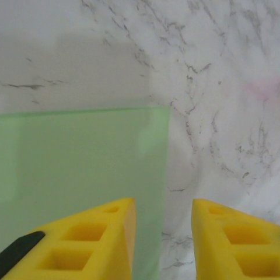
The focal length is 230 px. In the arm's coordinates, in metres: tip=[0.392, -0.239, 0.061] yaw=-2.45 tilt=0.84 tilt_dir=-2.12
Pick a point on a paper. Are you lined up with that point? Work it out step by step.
Paper: pixel (75, 168)
Where the gripper would land if it went straight down: (102, 175)
Error right in the image ≈ -0.015 m
Error up in the image ≈ 0.009 m
Image right, in the arm's axes = (cos(yaw), sin(yaw)) = (cos(-2.45), sin(-2.45)) = (-0.770, -0.638)
Image up, in the arm's axes = (-sin(yaw), cos(yaw)) = (0.638, -0.770)
Move = error right × image right + error up × image up = -0.015 × (-0.770, -0.638) + 0.009 × (0.638, -0.770) = (0.017, 0.003) m
Target = tip + move = (0.392, -0.239) + (0.017, 0.003) = (0.409, -0.236) m
Distance to move = √(0.017² + 0.003²) = 0.017 m
Lined up (within 0.02 m)? 0.017 < 0.02, so yes
